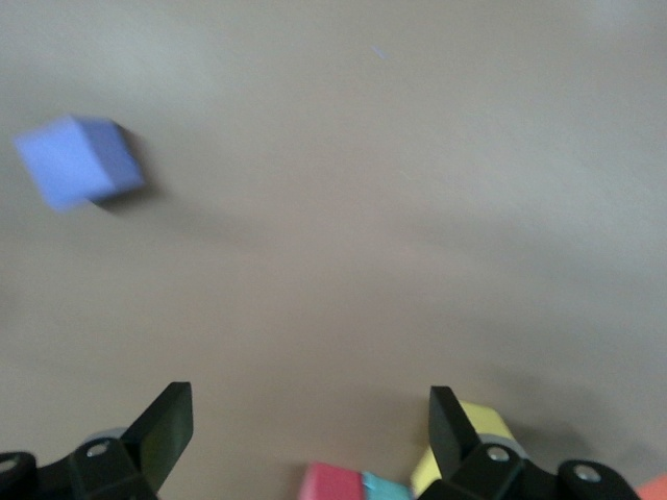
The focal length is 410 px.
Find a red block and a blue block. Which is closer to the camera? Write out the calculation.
Red block: pixel (325, 481), depth: about 47.1 cm
Blue block: pixel (79, 161), depth: about 34.0 cm
Comparison: 34.0 < 47.1
Closer to the camera: blue block
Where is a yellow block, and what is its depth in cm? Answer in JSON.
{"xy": [485, 419], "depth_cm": 45.4}
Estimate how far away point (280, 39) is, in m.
0.37
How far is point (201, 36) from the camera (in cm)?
37.0
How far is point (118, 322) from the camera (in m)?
0.44
